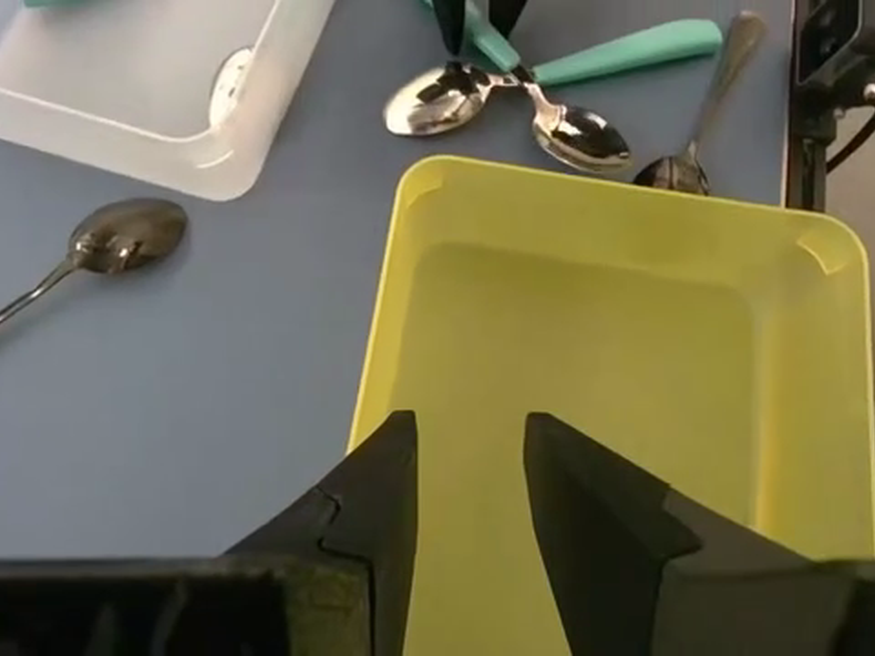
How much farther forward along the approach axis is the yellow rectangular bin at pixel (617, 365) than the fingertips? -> roughly 16.5 centimeters
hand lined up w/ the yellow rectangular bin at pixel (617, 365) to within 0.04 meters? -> no
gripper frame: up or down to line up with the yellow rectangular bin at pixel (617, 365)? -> down
